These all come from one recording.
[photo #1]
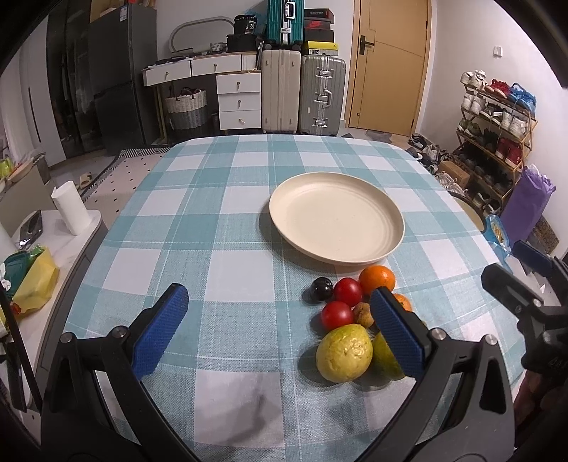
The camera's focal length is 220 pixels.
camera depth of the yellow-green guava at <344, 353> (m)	0.137
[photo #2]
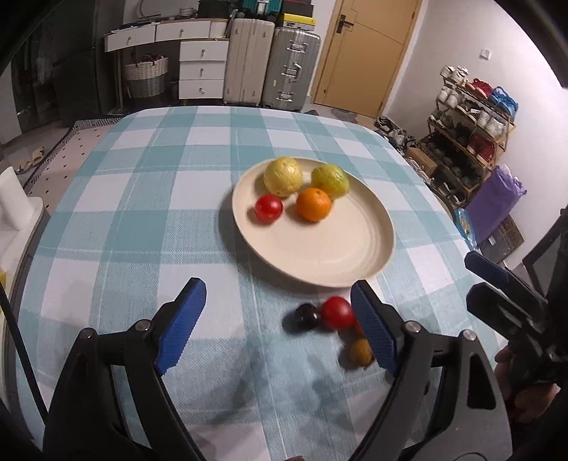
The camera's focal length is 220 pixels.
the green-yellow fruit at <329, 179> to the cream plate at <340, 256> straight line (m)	0.091
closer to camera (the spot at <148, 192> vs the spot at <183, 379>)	spot at <183, 379>
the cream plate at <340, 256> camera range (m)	0.234
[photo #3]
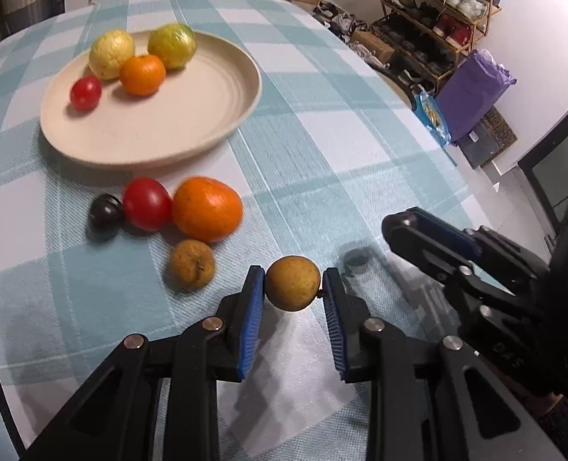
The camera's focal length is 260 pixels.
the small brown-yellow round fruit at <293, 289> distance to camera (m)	0.111
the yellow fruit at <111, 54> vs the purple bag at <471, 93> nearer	yellow fruit
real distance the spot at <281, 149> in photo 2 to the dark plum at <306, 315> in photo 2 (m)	0.287
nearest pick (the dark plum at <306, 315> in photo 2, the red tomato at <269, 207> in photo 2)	dark plum
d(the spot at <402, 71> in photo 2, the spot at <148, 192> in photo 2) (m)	2.896
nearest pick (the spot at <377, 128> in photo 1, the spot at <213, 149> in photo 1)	spot at <213, 149> in photo 1
